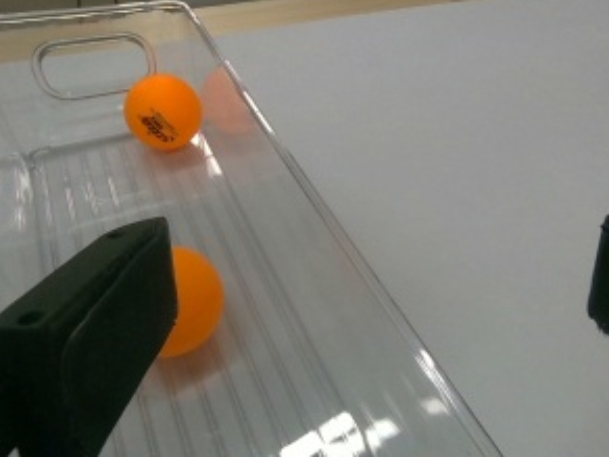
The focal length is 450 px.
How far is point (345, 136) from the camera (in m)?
0.287
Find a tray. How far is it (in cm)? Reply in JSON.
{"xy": [311, 378], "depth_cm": 17.8}
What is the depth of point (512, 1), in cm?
47.5
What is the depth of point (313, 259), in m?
0.218
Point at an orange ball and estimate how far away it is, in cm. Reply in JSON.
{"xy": [161, 103], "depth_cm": 23.0}
